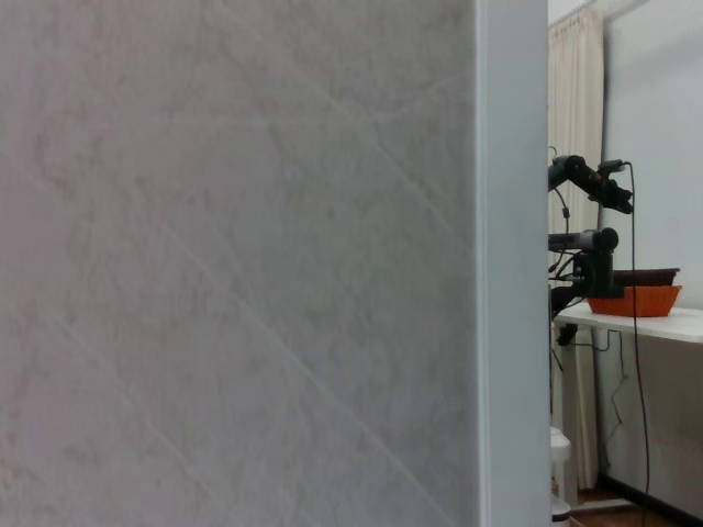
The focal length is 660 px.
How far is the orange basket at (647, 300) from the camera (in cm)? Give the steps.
True size ≈ 25.7 cm
Edge pixels: (588, 301), (674, 301)
Size in the image = 674 - 588 = 86 px
Distance = focal length × true size / size in the image = 660 × 25.7 / 86 = 197.2 cm
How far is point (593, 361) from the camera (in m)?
2.879
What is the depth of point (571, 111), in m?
2.764
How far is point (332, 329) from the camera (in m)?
0.484
